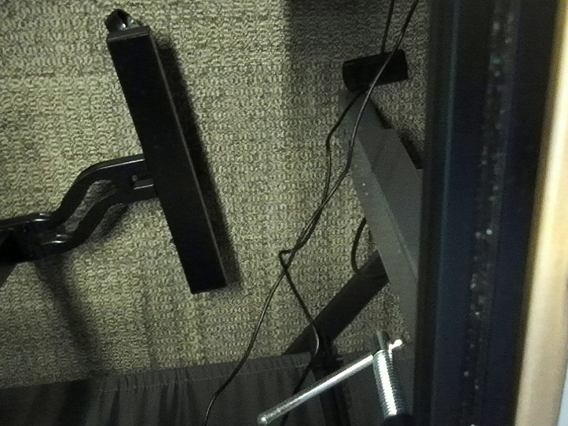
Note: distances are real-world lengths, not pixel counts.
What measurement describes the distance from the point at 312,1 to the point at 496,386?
89.9 cm

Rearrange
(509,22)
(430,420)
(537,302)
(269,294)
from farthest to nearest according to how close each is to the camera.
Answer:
(269,294), (430,420), (537,302), (509,22)

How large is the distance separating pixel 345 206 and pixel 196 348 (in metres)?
0.319

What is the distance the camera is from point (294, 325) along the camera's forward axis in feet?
4.085

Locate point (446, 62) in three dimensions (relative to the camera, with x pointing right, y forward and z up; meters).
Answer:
(0.031, 0.158, 0.029)

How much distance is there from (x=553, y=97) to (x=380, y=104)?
3.080 ft

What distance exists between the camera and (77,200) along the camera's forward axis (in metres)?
1.074

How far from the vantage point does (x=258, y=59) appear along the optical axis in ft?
3.488

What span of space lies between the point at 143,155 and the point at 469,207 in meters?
0.900

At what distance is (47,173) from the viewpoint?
111.9 cm

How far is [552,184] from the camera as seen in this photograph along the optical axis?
16.3 cm

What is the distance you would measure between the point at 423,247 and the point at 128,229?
3.298 feet

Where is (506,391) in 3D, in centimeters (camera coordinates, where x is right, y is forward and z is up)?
(5.2, 18.7, -4.2)

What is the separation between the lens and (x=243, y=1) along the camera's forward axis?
1032 mm

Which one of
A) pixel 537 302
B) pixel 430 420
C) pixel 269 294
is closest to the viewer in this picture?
pixel 537 302

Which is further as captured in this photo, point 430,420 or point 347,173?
point 347,173

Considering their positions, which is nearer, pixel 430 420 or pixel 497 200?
pixel 497 200

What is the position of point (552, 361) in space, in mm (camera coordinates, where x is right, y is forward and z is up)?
(61, 180, -33)

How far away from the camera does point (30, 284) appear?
1.191m

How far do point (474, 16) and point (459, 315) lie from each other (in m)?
0.066

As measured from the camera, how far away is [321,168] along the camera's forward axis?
1.136 metres

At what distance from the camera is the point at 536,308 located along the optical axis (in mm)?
176

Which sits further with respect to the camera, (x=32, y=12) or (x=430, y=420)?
(x=32, y=12)
